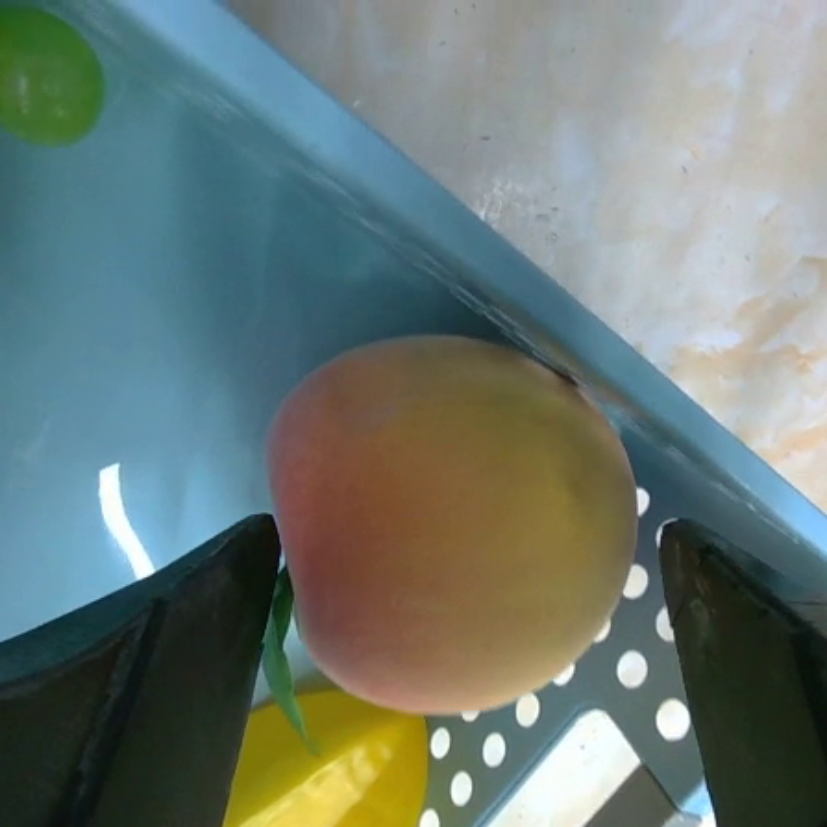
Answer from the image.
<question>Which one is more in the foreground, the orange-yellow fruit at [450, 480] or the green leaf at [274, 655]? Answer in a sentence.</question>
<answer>Depth-wise, of the orange-yellow fruit at [450, 480] and the green leaf at [274, 655], the nearer is the orange-yellow fruit.</answer>
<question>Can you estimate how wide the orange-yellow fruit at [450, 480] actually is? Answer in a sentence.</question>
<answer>The orange-yellow fruit at [450, 480] is roughly 64 millimeters across.</answer>
